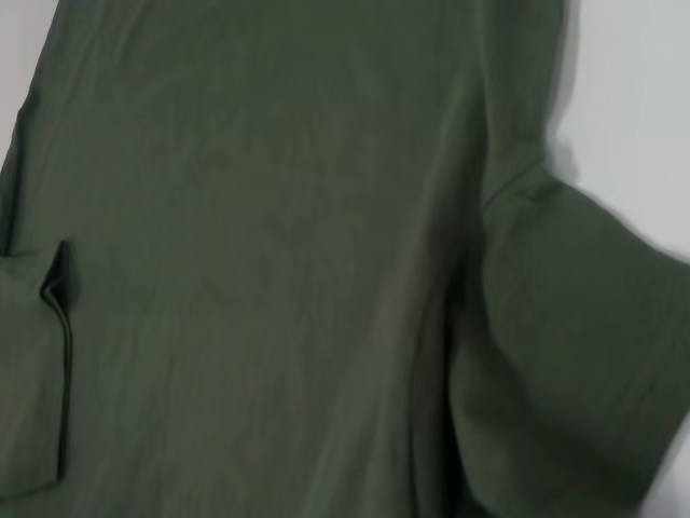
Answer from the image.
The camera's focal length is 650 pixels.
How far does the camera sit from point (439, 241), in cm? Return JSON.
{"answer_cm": 27.7}
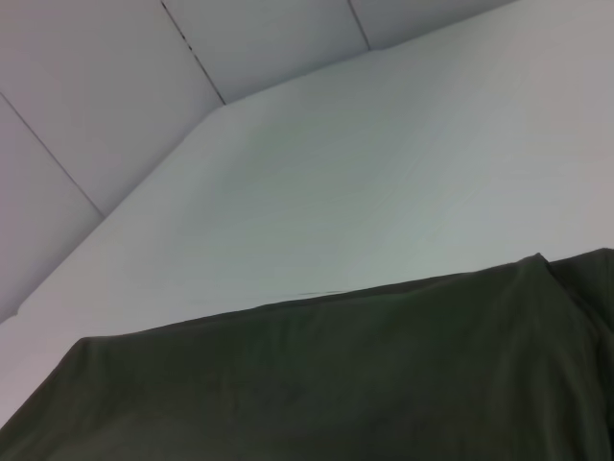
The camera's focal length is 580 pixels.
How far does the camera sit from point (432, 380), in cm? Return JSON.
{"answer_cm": 35.7}
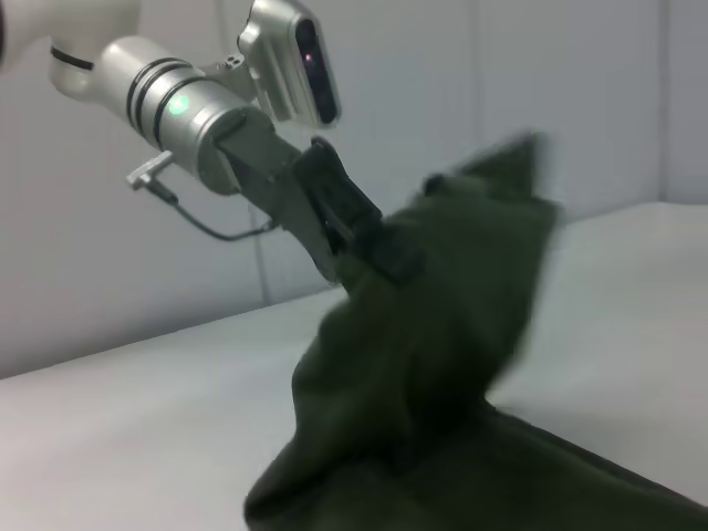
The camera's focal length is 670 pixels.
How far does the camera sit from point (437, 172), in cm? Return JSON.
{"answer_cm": 104.8}
